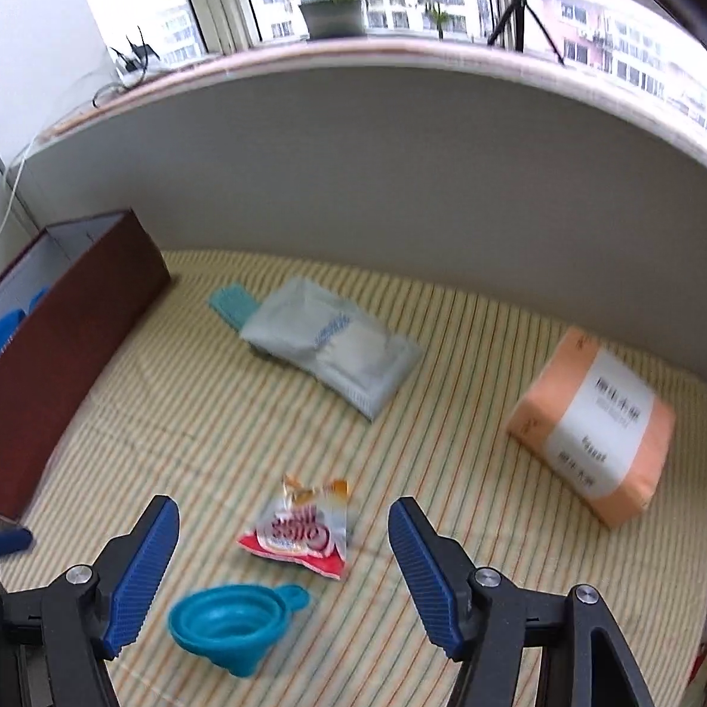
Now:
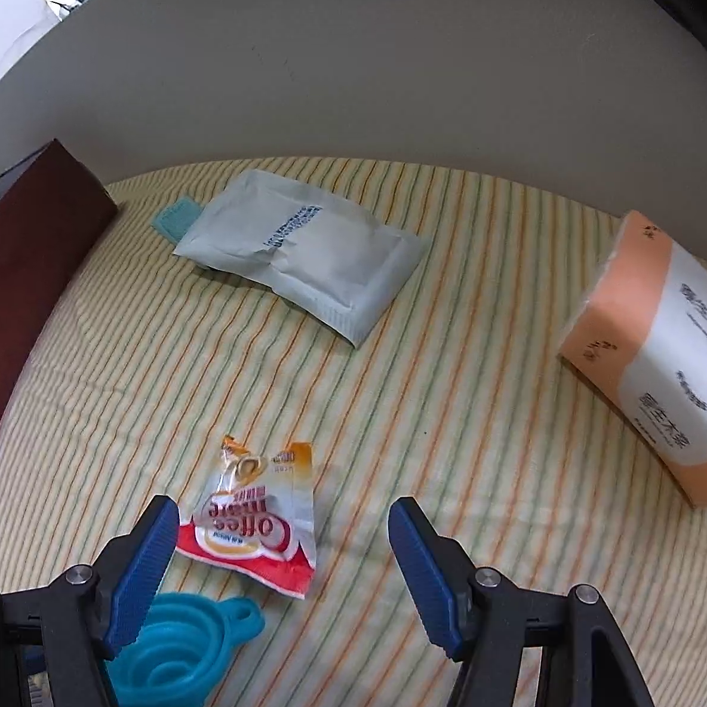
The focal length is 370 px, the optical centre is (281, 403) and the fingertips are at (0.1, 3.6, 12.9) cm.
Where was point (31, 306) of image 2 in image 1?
[91, 352]
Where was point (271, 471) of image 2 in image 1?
[322, 496]
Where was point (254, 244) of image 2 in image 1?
[304, 341]
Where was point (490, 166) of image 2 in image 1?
[475, 287]
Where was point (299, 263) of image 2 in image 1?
[337, 360]
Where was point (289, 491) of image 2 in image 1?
[331, 511]
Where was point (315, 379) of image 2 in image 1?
[344, 440]
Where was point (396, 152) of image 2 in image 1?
[406, 271]
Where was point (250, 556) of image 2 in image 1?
[299, 554]
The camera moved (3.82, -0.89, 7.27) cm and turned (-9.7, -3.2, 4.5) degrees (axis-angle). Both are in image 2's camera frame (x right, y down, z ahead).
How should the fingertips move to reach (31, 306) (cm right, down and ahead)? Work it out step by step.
Same point in image 1: (91, 352)
Lens distortion: too large to triangulate
Depth ≈ 24.1 cm
Right of the camera ≈ -20.2 cm
Down from the camera ≈ -7.9 cm
Offset = (right, down, depth) - fingertips = (-20.2, -7.9, 24.1) - (0.1, 3.6, 12.9) = (-20.3, -11.5, 11.2) cm
Between the fingers? no
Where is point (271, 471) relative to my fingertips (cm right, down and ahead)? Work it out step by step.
Same point in image 1: (322, 496)
Lens distortion: small
With the camera's turn undone = (322, 496) rotated by (9.7, 3.2, -4.5) degrees = (346, 428)
Disparity in x = 346 - 271 = 75 px
Pixels from centre = 346 - 281 = 65 px
Depth = (focal length × move right - pixels from centre × move ahead) / disparity = (370 × 3.82 - 65 × 7.27) / 75 = (1413.4 - 472.55) / 75 = 940.85 / 75 = 12.5 cm
Right of the camera = (x - centre x) × depth / focal length = (271 - 281) × 12.5 / 370 = -0.3 cm
Down from the camera = (y - centre y) × depth / focal length = (471 - 403) × 12.5 / 370 = 2.3 cm
Offset = (right, down, depth) - fingertips = (-0.3, 2.3, 12.5) - (0.1, 3.6, 12.9) = (-0.4, -1.3, -0.4) cm
Between the fingers? maybe
